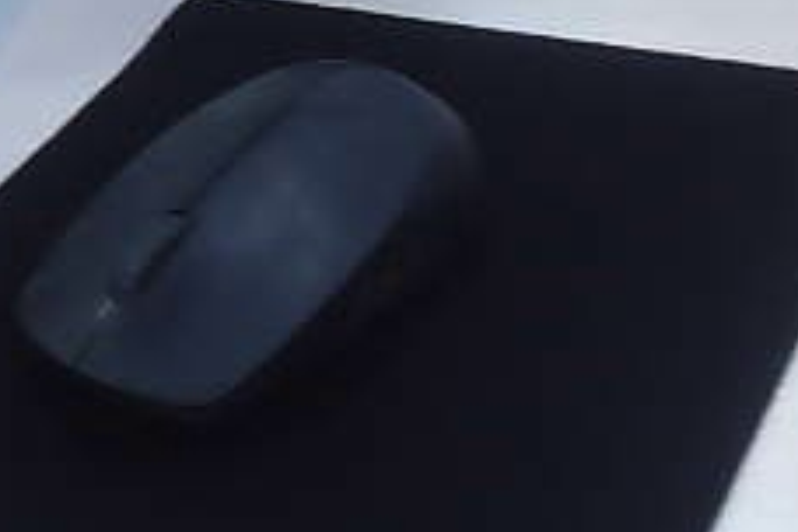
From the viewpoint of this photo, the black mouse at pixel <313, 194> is 0.29 m away.
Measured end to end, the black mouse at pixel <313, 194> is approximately 0.09 m.
